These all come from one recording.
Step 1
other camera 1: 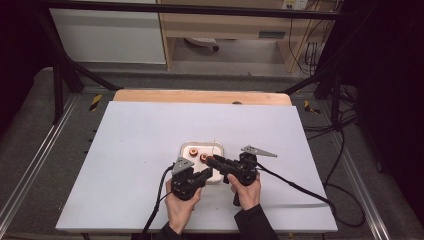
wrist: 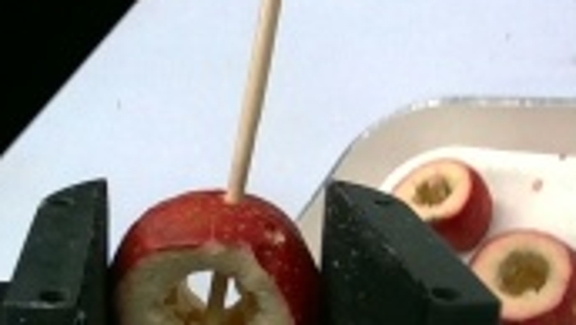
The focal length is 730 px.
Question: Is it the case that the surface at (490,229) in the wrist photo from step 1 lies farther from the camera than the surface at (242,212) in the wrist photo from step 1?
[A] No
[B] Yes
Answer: B

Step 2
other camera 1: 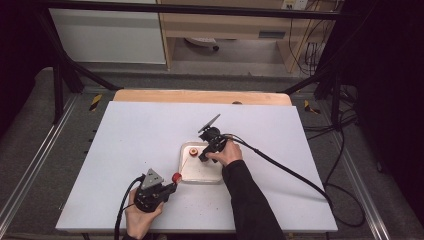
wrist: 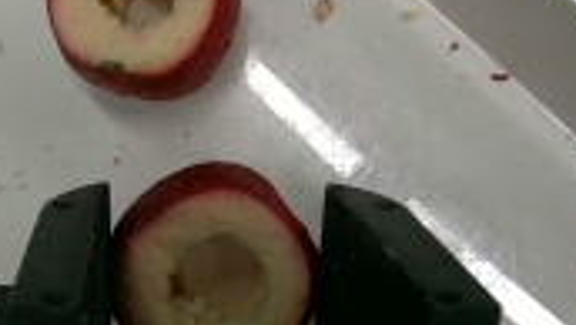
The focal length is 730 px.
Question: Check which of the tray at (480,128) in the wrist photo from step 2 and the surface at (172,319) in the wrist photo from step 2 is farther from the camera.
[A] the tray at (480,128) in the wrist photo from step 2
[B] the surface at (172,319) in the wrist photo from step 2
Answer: A

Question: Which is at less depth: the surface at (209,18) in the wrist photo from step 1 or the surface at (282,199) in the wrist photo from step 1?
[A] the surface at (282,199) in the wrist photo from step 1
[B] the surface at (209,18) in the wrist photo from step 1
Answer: A

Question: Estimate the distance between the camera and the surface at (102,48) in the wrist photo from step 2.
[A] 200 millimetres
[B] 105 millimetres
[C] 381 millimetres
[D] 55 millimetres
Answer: B

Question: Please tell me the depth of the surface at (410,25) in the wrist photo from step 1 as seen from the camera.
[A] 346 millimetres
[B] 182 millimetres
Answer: A

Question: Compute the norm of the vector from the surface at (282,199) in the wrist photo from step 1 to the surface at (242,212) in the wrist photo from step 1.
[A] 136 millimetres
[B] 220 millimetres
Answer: B

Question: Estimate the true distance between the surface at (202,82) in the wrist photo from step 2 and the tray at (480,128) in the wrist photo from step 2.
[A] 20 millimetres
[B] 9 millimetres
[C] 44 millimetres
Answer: C

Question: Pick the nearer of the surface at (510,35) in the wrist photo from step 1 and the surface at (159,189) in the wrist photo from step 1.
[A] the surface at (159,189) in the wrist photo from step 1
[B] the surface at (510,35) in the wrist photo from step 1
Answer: B

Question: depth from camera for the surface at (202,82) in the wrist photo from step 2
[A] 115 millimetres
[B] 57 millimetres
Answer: A

